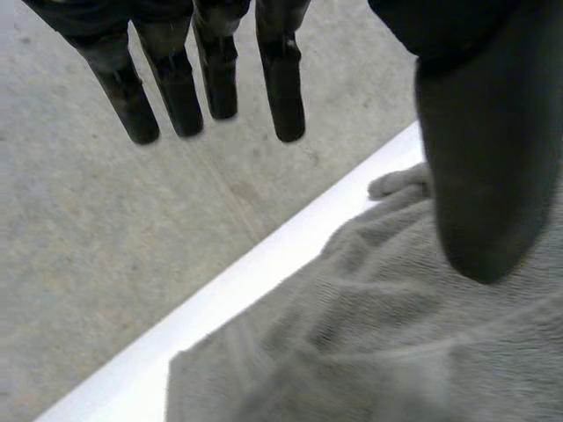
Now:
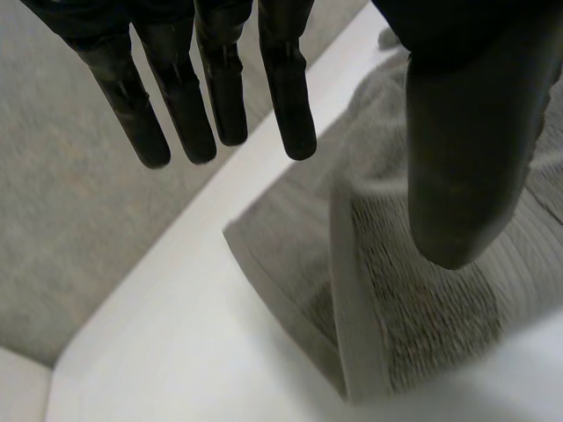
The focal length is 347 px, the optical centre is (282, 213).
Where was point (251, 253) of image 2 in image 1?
[181, 399]
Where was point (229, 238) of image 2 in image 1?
[171, 371]
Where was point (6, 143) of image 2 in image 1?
[1, 231]
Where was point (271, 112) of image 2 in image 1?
[267, 237]
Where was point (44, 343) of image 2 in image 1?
out of view
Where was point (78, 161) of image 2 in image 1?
[64, 257]
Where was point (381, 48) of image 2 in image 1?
[370, 198]
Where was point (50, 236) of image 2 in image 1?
[7, 329]
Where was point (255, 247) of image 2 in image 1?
[188, 392]
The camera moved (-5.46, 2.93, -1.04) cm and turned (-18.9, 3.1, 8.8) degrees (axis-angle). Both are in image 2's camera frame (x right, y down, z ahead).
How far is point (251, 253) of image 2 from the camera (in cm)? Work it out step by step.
In image 1: (181, 399)
Lens distortion: small
Corrected for the turn = (181, 399) rotated by (18.9, -3.1, -8.8) degrees = (192, 284)
Parallax in x = 192 - 251 = -59 px
Pixels from centre = 192 - 282 = -90 px
Depth = (focal length * move right - pixels from centre * move ahead) / parallax = (347 * (-5.46) - (-90) * (-1.04)) / (-59) = (-1894.62 - 93.6) / (-59) = -1988.22 / (-59) = 33.7 cm
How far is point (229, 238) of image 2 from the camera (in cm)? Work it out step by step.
In image 1: (171, 371)
Lens distortion: small
Corrected for the turn = (171, 371) rotated by (18.9, -3.1, -8.8) degrees = (177, 264)
Parallax in x = 177 - 229 = -52 px
Pixels from centre = 177 - 282 = -105 px
Depth = (focal length * move right - pixels from centre * move ahead) / parallax = (347 * (-5.46) - (-105) * (-1.04)) / (-52) = (-1894.62 - 109.2) / (-52) = -2003.82 / (-52) = 38.5 cm
